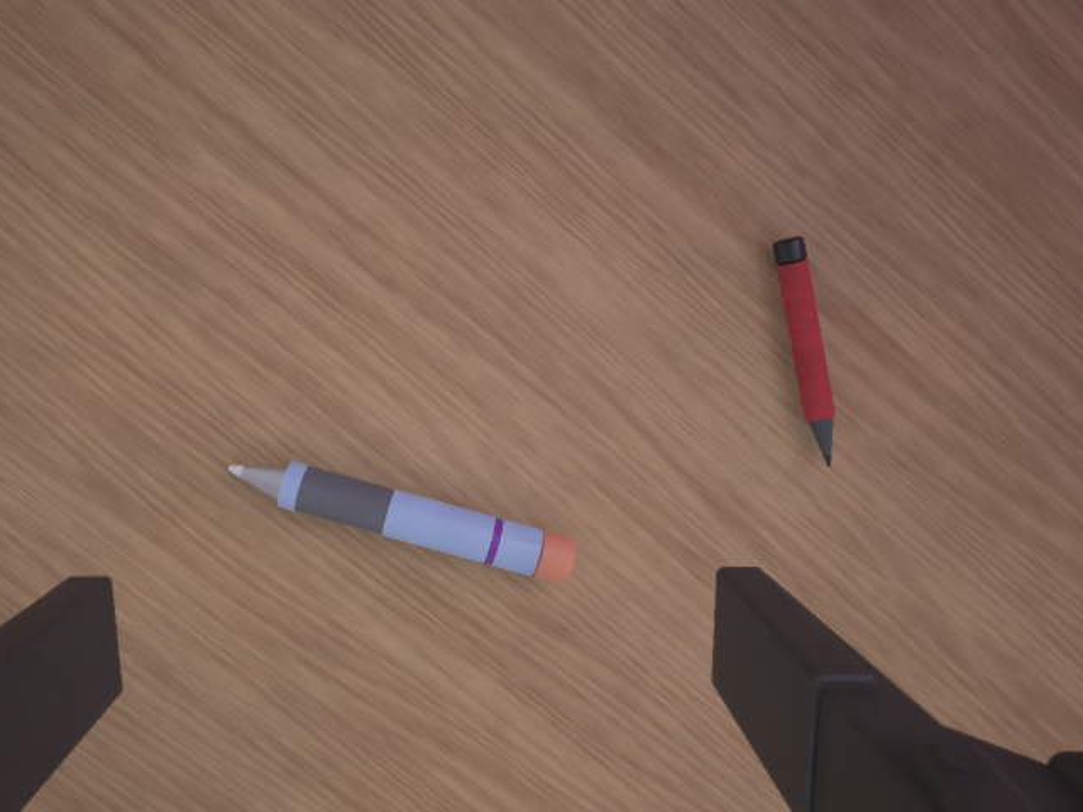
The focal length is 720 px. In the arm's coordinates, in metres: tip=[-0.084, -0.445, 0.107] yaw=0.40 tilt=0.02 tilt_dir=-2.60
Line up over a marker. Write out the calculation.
Marker: pixel (415, 520)
Where the gripper would land: (451, 447)
Gap right in the image ≈ -0.012 m
Gap up in the image ≈ -0.023 m
Image right, in the arm's axes = (cos(yaw), sin(yaw)) = (cos(0.40), sin(0.40)) = (0.921, 0.389)
Image up, in the arm's axes = (-sin(yaw), cos(yaw)) = (-0.389, 0.921)
Move = gap right · image right + gap up · image up = -0.012 · (0.921, 0.389) + (-0.023) · (-0.389, 0.921) = (-0.002, -0.026) m
Goal = tip + move = (-0.084, -0.445) + (-0.002, -0.026) = (-0.086, -0.471) m
Distance to move = √((-0.002)² + (-0.026)²) = 0.026 m
Lined up before moving (within 0.02 m)? 0.026 ≥ 0.02, so no
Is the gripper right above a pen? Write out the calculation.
Pen: pixel (806, 339)
Where the gripper would land: (451, 447)
Gap right in the image ≈ 0.127 m
Gap up in the image ≈ 0.039 m
Image right, in the arm's axes = (cos(yaw), sin(yaw)) = (cos(0.40), sin(0.40)) = (0.921, 0.389)
Image up, in the arm's axes = (-sin(yaw), cos(yaw)) = (-0.389, 0.921)
Move = gap right · image right + gap up · image up = 0.127 · (0.921, 0.389) + 0.039 · (-0.389, 0.921) = (0.102, 0.085) m
Goal = tip + move = (-0.084, -0.445) + (0.102, 0.085) = (0.018, -0.360) m
Distance to move = √(0.102² + 0.085²) = 0.133 m
Lined up (within 0.02 m)? 0.133 ≥ 0.02, so no
